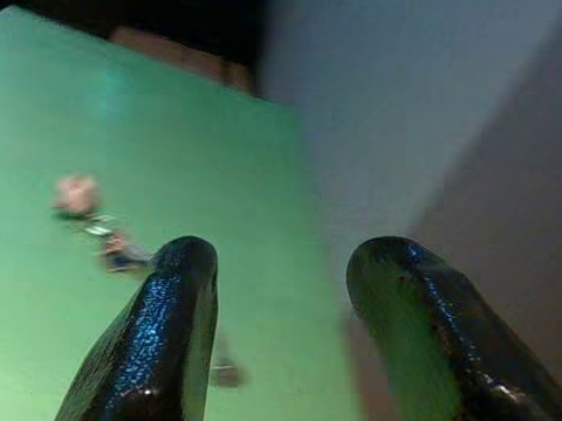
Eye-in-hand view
### Distance of the surface at [525, 88] from camera < 0.6 meters?
Yes.

### How far away does the keys at pixel [97, 227] sit from the point where this was shot? Answer in meters.
It's roughly 0.383 meters from the lens.

### How far is the surface at [560, 11] to the keys at pixel [97, 227]? Answer in meters.
It's about 0.359 meters.

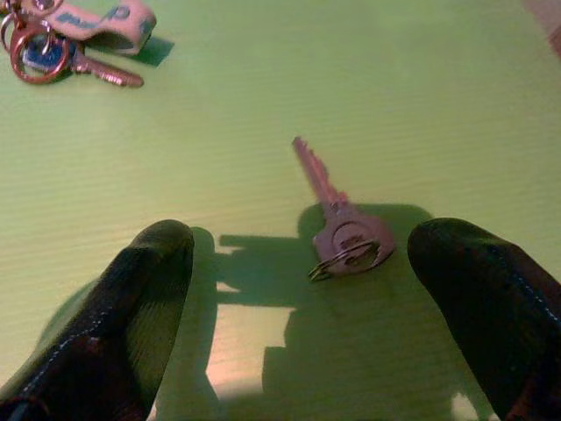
### Distance of the surface at [175, 37] from camera < 0.2 meters?
Yes.

### How far away does the surface at [84, 82] sit from the point where this was shot? Answer in meters.
It's roughly 0.132 meters from the lens.

### How far is the surface at [84, 82] to the surface at [160, 299]? Answer in meters.
It's about 0.100 meters.

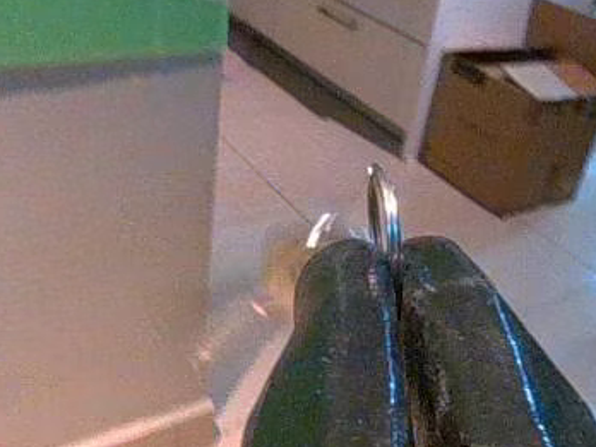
### Distance of the surface at [220, 417] from camera < 0.6 meters?
No.

### How far away does the surface at [149, 100] sit from the point where this was shot? Answer in meters.
It's roughly 0.708 meters from the lens.

### How far is the surface at [149, 100] to the surface at [29, 125]? Answer in meters.
It's about 0.116 meters.

